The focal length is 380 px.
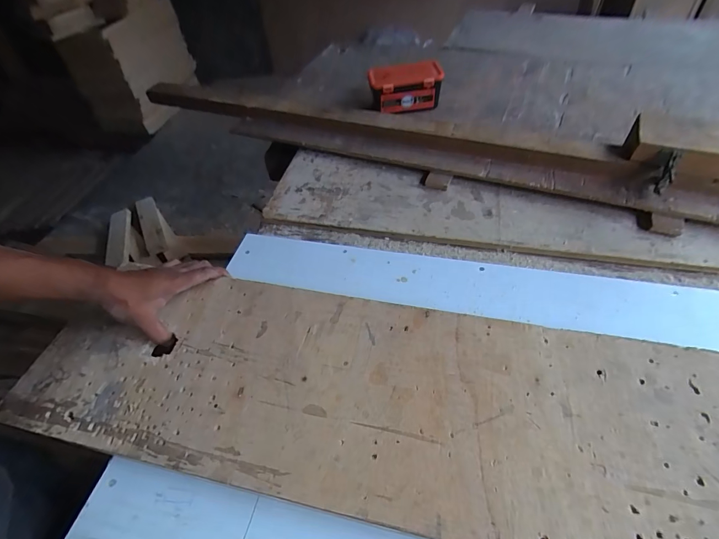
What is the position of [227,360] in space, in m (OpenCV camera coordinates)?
(-0.152, 0.105, 0.433)

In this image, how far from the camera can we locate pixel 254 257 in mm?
570

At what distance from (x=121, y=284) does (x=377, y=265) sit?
0.320 m

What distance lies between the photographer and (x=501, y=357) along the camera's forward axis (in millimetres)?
410

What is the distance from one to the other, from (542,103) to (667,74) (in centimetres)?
31.9

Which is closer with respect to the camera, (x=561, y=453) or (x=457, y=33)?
(x=561, y=453)

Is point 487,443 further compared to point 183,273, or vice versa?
point 183,273

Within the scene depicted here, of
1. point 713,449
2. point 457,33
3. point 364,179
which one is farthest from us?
point 457,33

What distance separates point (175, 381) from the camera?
421mm

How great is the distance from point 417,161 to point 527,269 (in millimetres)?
277

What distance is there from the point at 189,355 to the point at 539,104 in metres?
0.754

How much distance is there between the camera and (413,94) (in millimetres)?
726

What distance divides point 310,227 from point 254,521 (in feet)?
1.315

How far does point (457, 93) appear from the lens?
31.92 inches

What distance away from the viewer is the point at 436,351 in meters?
0.420

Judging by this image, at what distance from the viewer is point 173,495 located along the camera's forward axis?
361 millimetres

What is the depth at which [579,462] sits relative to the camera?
1.116 feet

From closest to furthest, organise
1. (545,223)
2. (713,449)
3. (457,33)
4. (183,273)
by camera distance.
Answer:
(713,449) < (183,273) < (545,223) < (457,33)

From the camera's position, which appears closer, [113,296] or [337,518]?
[337,518]

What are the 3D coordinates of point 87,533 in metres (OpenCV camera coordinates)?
(-0.251, 0.243, 0.346)

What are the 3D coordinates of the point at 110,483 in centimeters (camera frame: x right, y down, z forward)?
(-24.6, 21.2, 37.1)

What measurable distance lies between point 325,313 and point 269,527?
223 mm

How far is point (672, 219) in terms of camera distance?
52.1 cm
